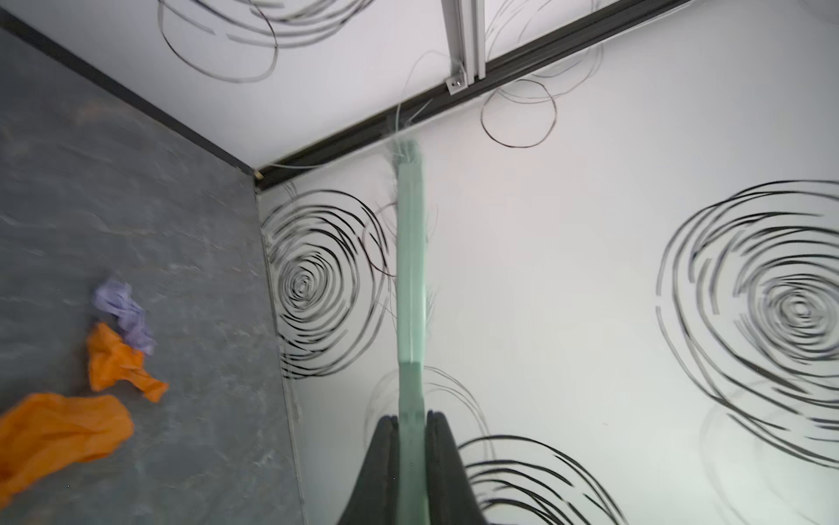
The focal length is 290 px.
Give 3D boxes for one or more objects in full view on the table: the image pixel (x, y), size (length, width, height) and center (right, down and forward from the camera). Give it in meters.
1. orange cloth: [111, 360], [0.078, 0.031, 0.022], [-0.251, 0.087, 0.237] m

